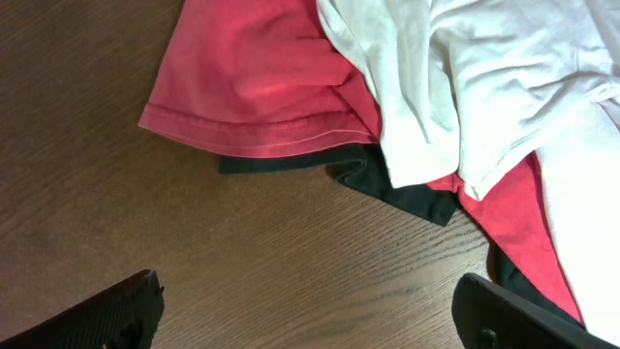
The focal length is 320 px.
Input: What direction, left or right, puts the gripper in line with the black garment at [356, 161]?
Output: Right.
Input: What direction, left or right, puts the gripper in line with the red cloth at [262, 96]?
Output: Left.
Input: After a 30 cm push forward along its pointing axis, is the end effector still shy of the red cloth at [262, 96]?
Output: Nope.
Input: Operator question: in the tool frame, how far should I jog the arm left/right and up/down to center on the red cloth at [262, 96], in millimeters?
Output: 29 mm left / 33 mm up.
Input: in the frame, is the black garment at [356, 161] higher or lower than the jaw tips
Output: Higher.
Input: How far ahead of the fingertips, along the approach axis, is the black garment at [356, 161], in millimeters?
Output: 108 mm.
